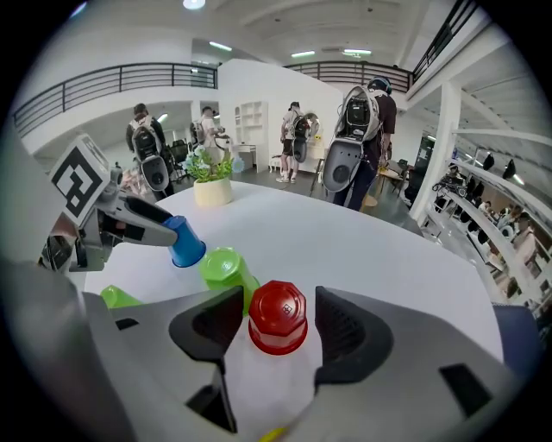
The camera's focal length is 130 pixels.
Query: In three-dimensional space, how far apart are the red cup near (279, 318) and point (222, 110)?
Result: 18.5 feet
Query: In three-dimensional space, how far apart are point (293, 161) and point (253, 123)?
Result: 6.6 feet
Query: In three-dimensional space, how far apart are point (293, 161) and point (285, 243)?
Result: 9.6 feet
Query: In three-dimensional space, how far apart are point (241, 138) and point (196, 244)?
Result: 15.2 feet
Query: Work out how far the red cup near (279, 318) is from the camera's viewpoint.
Result: 0.3 feet
